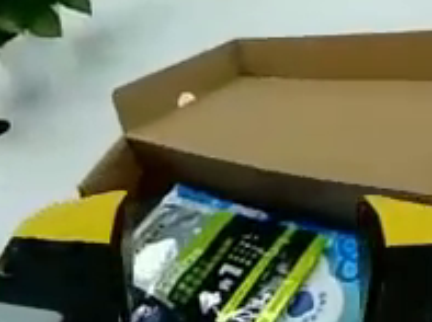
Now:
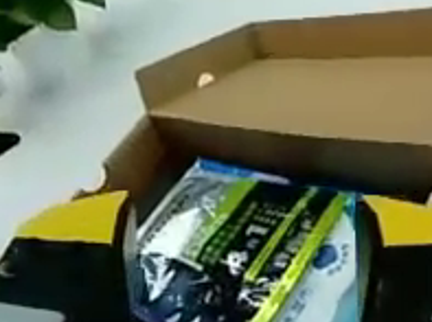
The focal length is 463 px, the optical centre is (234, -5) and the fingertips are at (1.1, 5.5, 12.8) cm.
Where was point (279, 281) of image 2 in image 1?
out of view
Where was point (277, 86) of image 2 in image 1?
[262, 108]
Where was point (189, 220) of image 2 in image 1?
[163, 251]
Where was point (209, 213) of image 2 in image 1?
[183, 246]
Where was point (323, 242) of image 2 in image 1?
[299, 288]
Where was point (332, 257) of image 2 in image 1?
[308, 305]
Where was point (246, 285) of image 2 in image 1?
out of view
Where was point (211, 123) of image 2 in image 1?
[189, 151]
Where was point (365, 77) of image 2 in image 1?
[354, 102]
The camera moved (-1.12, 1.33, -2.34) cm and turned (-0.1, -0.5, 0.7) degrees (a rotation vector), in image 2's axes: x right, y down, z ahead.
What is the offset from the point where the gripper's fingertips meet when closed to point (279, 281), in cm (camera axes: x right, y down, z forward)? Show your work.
Same point in image 1: out of view, so can't triangulate
Depth ≈ 20.7 cm
Right of the camera ≈ 2.4 cm
Down from the camera ≈ 15.0 cm
Offset = (right, down, depth) − fingertips = (2.4, 15.0, 20.7) − (1.1, 5.5, 12.8) = (1.3, 9.5, 7.9) cm
Between the fingers? no
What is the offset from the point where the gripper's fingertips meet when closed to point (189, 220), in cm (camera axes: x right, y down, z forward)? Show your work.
Same point in image 1: (163, 251)
Lens distortion: too large to triangulate
Depth ≈ 29.6 cm
Right of the camera ≈ -3.2 cm
Down from the camera ≈ 15.8 cm
Offset = (right, down, depth) − fingertips = (-3.2, 15.8, 29.6) − (1.1, 5.5, 12.8) = (-4.3, 10.3, 16.8) cm
Between the fingers? no
